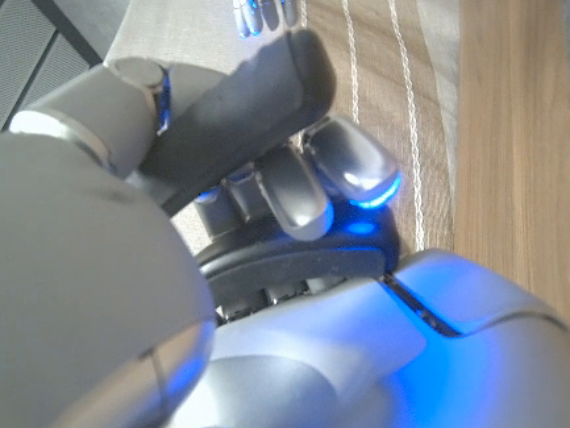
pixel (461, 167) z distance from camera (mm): 527
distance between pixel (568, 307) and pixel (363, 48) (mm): 595
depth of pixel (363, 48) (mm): 665
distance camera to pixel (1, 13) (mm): 872
